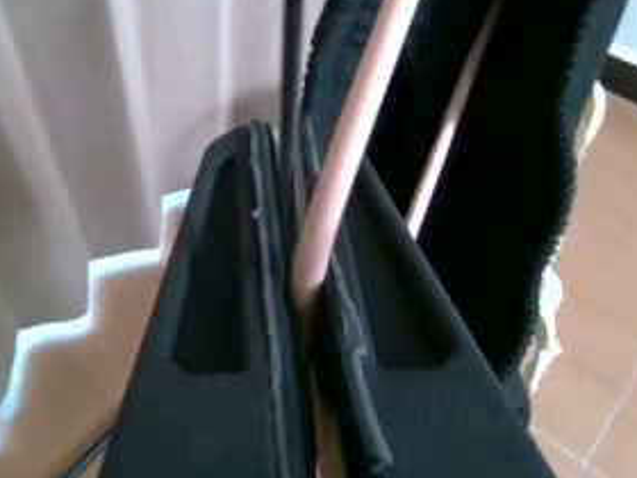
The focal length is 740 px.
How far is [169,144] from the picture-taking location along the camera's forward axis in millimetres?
1318

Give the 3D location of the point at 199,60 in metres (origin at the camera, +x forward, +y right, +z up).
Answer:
(1.219, -0.203, 0.301)

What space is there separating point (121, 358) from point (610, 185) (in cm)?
104.3

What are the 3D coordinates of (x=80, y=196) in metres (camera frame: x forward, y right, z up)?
(1.211, -0.402, 0.070)

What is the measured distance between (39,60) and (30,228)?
0.265 metres

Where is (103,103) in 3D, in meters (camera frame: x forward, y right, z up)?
(1.069, -0.323, 0.202)

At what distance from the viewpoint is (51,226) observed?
1125 millimetres

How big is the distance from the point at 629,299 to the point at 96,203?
0.974m

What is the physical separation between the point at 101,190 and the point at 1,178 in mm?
253

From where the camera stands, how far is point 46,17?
90.9 cm

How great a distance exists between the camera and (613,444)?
127.3 centimetres

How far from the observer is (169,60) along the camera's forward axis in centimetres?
117.5

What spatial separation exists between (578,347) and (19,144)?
99.8 cm

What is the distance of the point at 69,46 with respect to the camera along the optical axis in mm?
960

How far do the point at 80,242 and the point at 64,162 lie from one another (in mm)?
193

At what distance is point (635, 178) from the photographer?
5.292ft

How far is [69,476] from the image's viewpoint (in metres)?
1.170

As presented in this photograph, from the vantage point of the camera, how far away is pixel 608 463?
4.127 ft
